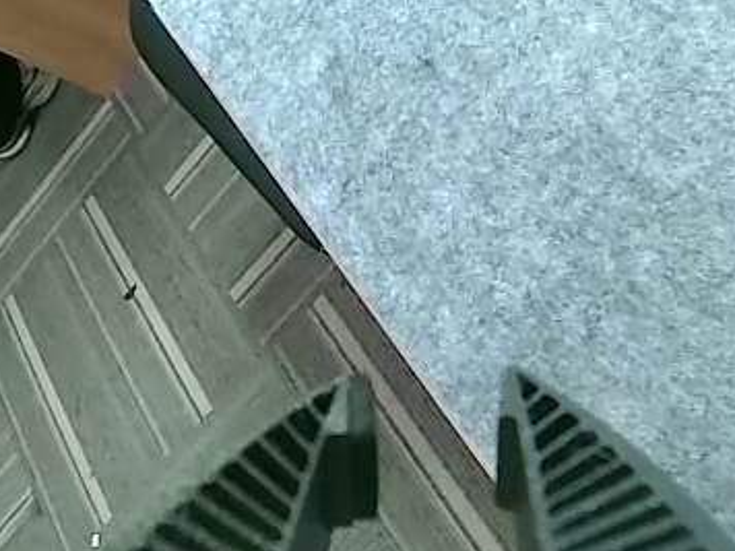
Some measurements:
camera to point x=610, y=58 distance pls
Round it. Spell it out.
Answer: thirty-two centimetres
Tell me how far into the scene point x=71, y=277 sits, measured from the camera. Round it. Spell it out.
Answer: one hundred fifty-three centimetres
Please verify whether the lens is less than 30 centimetres from point x=327, y=444.
Answer: yes
Depth of point x=537, y=225 from the viewer? Round it. Spell it out.
Answer: thirty-two centimetres
Depth comparison between point x=164, y=122 and point x=713, y=407: which is farther?
Answer: point x=164, y=122
distance camera point x=207, y=147
Round it. Spell it out.
Answer: one hundred forty-one centimetres
